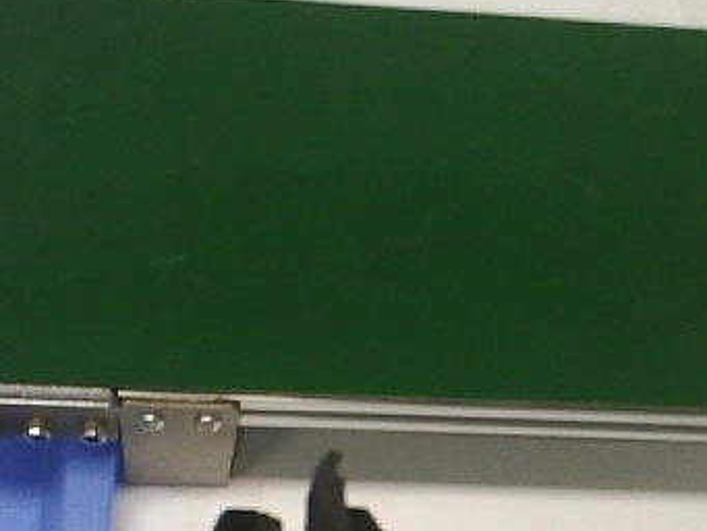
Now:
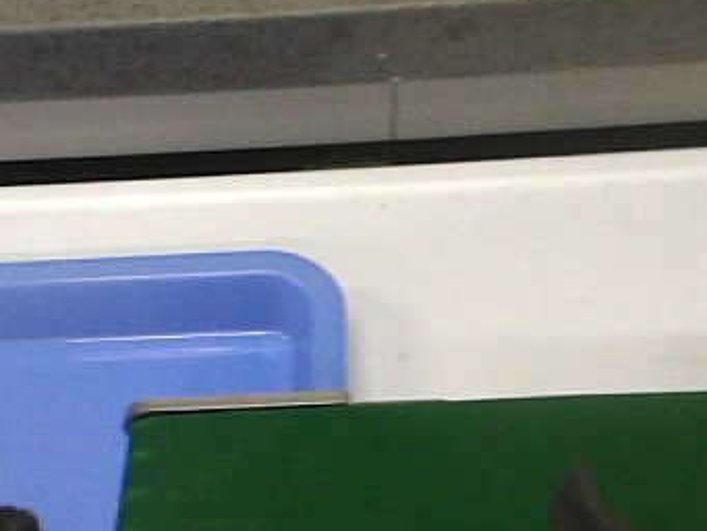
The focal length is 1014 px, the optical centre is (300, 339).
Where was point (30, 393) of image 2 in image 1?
out of view
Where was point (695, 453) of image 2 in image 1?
[466, 65]
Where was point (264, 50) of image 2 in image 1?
out of view
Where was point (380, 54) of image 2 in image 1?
out of view
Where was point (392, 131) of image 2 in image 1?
out of view
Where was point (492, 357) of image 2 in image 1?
hidden
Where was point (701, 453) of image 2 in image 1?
[471, 66]
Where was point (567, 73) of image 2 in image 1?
out of view
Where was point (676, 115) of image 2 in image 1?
out of view
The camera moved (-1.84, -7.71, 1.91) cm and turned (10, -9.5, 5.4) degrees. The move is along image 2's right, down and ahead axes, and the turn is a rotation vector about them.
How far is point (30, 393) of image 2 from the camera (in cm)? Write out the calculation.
Same point in image 1: out of view, so can't triangulate
Estimated depth: about 44.4 cm
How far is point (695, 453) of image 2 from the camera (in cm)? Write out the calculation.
Same point in image 1: (466, 65)
Lens distortion: small
With the camera's turn undone = (466, 65) rotated by (-10, 9.5, -5.4) degrees = (618, 219)
Shift in y = 219 - 453 = -234 px
Pixels from centre = 219 - 339 = -120 px
Depth = (focal length * move down - pixels from centre * move ahead) / shift = (1014 * (-7.71) - (-120) * 1.91) / (-234) = (-7817.94 - (-229.2)) / (-234) = -7588.74 / (-234) = 32.4 cm
